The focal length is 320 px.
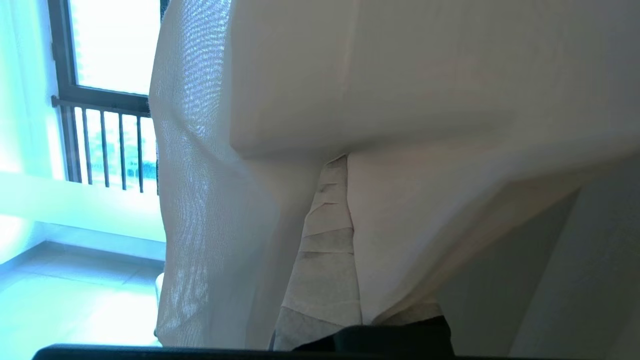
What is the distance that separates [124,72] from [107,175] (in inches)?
27.54

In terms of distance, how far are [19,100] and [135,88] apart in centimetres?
66.0

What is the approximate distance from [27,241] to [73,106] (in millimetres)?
973

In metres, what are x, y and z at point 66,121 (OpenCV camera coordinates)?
(-1.696, -0.428, 2.087)

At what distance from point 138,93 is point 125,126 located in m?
0.232

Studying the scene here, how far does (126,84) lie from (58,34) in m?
0.486

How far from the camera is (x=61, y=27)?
6.383 ft

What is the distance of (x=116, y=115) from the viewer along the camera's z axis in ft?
6.743

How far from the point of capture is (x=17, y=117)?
192.9 centimetres

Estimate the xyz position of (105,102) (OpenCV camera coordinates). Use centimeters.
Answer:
(-141.3, -54.5, 204.9)

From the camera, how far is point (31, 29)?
6.167ft

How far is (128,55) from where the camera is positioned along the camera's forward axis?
6.515 ft

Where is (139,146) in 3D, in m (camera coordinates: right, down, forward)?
(-1.207, -0.262, 2.092)

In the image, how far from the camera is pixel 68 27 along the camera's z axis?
1952 mm

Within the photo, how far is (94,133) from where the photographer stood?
209.4 centimetres

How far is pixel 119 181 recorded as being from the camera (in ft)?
7.092

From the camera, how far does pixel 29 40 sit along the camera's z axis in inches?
74.20
